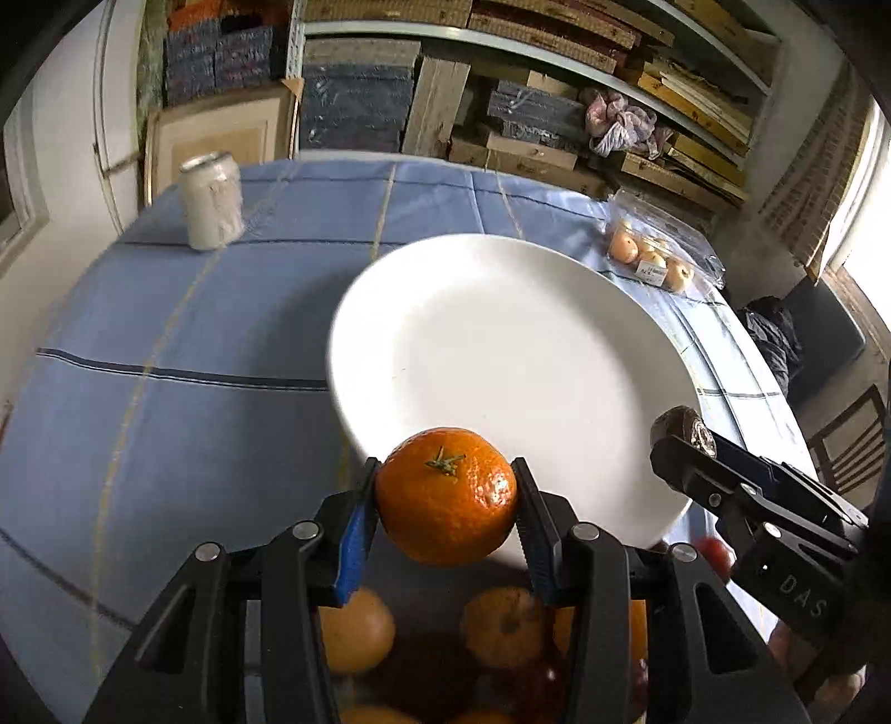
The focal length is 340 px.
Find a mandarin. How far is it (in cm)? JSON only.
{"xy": [444, 491], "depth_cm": 9.0}
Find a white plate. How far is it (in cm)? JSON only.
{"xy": [499, 338], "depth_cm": 24.4}
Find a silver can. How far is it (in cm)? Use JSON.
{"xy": [209, 179], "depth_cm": 20.6}
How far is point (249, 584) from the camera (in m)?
0.061
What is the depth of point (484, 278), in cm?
26.9
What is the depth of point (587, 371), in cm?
24.3
